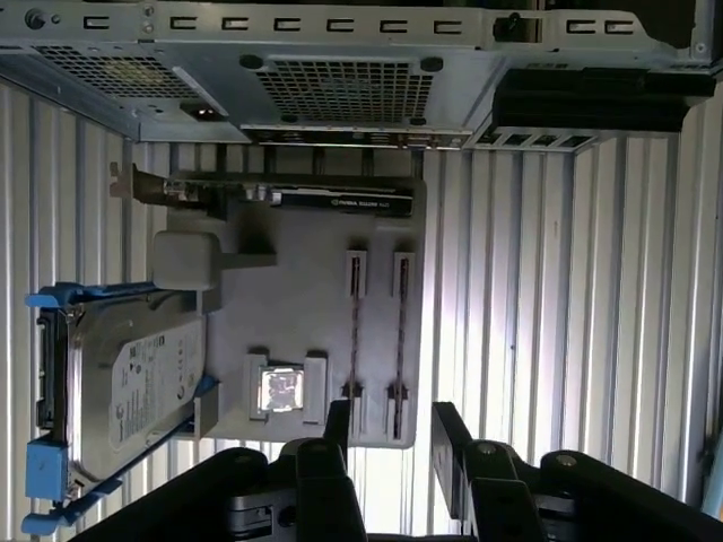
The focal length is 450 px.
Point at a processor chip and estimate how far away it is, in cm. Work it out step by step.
Location: (279, 391)
Endpoints: (280, 366), (280, 412)
Span in the image = 412 − 366 = 46 px
Actual span ≈ 3.7 cm
Depth = focal length × actual span / span in the image = 450 × 3.7 / 46 = 36.2 cm
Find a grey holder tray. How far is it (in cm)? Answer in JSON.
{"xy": [295, 305], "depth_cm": 35.4}
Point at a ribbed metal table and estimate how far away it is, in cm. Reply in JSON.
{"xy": [543, 283], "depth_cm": 35.3}
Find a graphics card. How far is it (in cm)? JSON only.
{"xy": [281, 193], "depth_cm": 27.8}
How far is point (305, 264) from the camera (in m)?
0.352
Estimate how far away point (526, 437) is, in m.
0.360
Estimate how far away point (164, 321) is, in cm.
29.1
